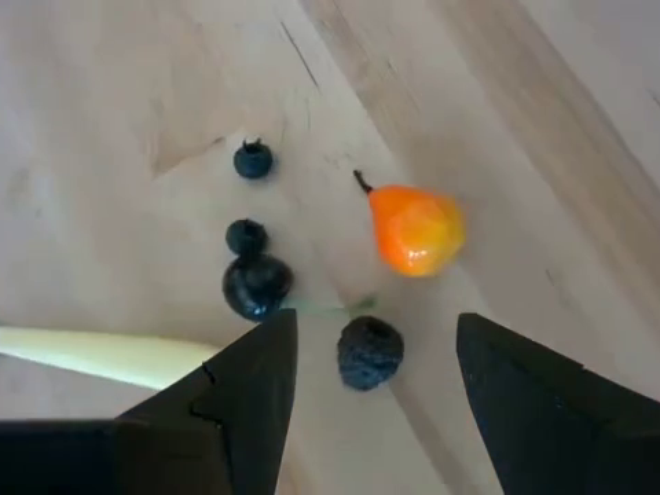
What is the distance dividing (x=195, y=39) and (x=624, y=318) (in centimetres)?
20.4

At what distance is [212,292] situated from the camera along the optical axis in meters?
0.178

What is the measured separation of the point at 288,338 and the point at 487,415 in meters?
0.043

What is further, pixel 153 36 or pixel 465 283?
pixel 153 36

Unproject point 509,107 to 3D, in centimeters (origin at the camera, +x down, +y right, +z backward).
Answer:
(-5.5, 7.0, -17.3)

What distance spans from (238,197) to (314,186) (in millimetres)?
31

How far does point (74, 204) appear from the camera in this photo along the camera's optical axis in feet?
0.624

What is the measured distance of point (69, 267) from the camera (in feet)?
0.613

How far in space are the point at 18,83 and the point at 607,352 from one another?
0.879 feet

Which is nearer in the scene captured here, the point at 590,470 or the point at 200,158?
the point at 590,470

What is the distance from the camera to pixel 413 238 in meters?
0.146

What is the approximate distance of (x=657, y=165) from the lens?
0.535 ft

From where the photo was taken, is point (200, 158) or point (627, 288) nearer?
point (627, 288)

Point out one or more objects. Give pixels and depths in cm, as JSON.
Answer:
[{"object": "pale-handled knife", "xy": [101, 355], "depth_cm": 17.1}]

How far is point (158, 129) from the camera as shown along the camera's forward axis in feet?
0.622

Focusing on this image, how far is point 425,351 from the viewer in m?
0.165

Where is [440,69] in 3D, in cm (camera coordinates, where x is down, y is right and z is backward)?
(-7.1, 4.4, -17.8)

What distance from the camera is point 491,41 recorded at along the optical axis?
0.580ft
